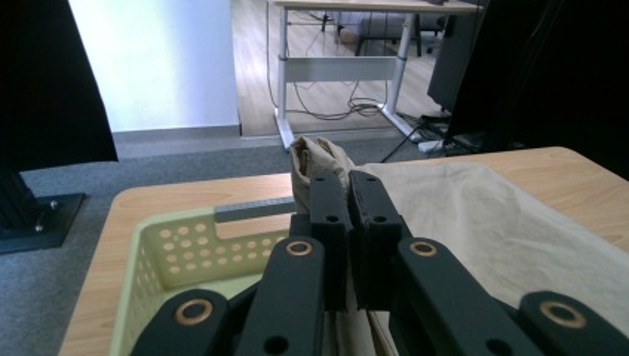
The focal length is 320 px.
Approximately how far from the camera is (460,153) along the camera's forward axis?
6.077 ft

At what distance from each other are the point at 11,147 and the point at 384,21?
291.8 cm

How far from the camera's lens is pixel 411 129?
2.030 m

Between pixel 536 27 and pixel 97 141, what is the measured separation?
1794 mm

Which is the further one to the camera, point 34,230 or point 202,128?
point 202,128

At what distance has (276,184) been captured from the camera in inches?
18.44

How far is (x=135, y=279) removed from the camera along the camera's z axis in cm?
23.6

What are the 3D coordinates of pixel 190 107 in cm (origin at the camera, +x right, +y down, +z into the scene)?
(-65.2, -37.2, 169.3)

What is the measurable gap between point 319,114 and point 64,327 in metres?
1.703

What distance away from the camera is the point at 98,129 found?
113.9cm

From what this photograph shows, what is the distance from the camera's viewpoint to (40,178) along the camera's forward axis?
1424 mm

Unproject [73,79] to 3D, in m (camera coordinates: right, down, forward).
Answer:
(-0.764, -0.314, 1.013)

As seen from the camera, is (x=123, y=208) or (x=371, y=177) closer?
(x=371, y=177)

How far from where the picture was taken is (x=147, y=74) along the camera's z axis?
1.531 meters

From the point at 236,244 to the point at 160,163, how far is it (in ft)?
4.750

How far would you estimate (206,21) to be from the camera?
4.826ft

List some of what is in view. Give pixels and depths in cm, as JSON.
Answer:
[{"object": "pale green perforated plastic basket", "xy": [184, 257], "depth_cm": 30.2}]

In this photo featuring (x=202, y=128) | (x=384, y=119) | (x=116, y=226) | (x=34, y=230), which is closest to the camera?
(x=116, y=226)
